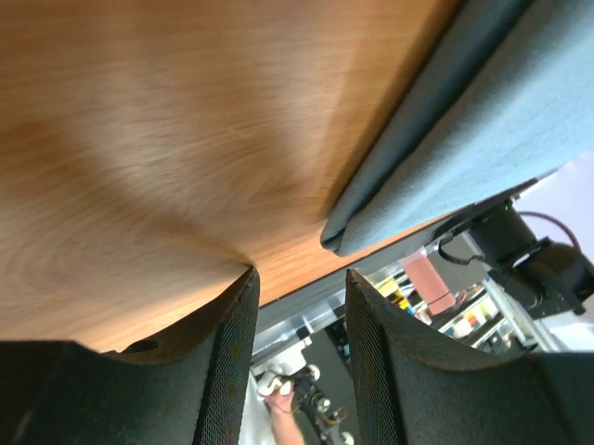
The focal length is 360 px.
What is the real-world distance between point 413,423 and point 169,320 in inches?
4.77

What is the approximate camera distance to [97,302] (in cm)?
9.6

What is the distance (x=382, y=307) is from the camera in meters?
0.10

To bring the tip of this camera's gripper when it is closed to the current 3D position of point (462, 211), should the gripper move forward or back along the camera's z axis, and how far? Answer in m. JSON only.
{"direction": "forward", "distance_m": 0.256}

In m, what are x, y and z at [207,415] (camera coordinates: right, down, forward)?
(-0.018, 0.036, 0.068)

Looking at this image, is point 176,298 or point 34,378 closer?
point 34,378

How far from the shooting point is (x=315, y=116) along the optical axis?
69 mm

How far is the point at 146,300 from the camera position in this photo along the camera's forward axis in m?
0.12

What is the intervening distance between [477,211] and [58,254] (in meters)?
0.44

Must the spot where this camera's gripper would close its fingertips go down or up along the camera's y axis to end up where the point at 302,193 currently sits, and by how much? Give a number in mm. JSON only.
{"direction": "up", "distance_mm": 29}

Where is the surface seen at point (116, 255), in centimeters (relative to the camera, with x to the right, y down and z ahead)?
(-4.0, 0.6, 7.7)

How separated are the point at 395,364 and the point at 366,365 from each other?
31 mm

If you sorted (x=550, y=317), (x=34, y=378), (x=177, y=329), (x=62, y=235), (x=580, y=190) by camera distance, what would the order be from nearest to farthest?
(x=34, y=378) → (x=62, y=235) → (x=177, y=329) → (x=550, y=317) → (x=580, y=190)

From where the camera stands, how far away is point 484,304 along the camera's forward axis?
13.590 ft

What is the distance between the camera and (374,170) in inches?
3.75

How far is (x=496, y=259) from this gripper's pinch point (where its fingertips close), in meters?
0.39

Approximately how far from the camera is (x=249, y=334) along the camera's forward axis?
117mm

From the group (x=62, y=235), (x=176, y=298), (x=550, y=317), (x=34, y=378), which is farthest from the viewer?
(x=550, y=317)

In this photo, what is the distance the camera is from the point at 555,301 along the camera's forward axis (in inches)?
15.74

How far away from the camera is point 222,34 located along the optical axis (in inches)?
1.65

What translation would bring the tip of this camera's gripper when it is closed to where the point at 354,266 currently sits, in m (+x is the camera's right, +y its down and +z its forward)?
(0.045, 0.015, 0.165)

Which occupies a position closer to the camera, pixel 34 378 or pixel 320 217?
pixel 34 378

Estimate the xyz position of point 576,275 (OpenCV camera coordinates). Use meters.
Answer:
(0.306, 0.057, 0.401)

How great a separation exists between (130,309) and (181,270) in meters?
0.02

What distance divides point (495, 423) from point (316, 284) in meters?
0.25

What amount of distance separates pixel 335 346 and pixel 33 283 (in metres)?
3.13
